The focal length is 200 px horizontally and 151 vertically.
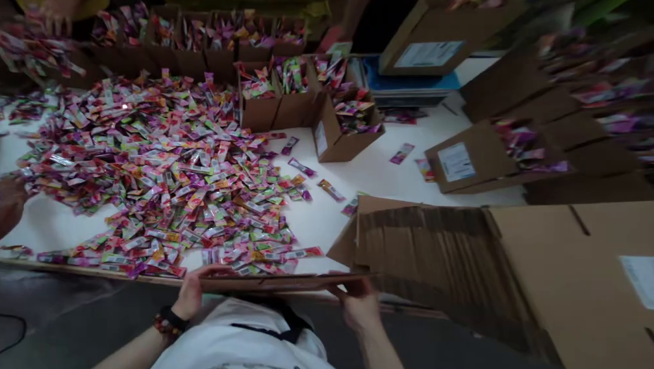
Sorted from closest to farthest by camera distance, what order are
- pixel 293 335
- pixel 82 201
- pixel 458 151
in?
pixel 293 335, pixel 82 201, pixel 458 151

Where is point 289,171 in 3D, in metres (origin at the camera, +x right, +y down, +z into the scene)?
(-0.116, -0.059, 0.713)

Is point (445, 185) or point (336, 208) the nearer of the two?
point (336, 208)

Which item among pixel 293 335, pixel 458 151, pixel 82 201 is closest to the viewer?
pixel 293 335

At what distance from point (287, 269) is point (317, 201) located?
0.945ft

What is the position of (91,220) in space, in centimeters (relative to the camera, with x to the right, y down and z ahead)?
(-74.0, 15.2, 41.3)

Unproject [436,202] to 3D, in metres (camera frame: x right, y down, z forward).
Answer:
(0.296, 0.078, 0.846)

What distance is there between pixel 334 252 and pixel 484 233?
0.329 m

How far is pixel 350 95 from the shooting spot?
27.53 inches

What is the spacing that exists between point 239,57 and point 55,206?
3.076 ft

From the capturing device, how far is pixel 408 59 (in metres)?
0.811

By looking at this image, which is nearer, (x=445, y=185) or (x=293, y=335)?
(x=293, y=335)

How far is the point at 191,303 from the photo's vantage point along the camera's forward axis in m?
0.252

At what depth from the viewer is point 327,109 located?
670mm

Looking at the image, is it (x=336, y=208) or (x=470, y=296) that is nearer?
(x=470, y=296)

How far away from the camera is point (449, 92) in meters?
0.944

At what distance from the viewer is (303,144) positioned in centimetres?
78.0

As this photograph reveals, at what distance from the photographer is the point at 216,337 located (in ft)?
0.754

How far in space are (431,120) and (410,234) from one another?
2.210 ft

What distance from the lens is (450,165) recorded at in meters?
0.848

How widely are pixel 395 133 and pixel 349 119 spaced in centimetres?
28.7

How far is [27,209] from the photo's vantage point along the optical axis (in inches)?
12.82

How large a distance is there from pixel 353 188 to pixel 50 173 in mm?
972
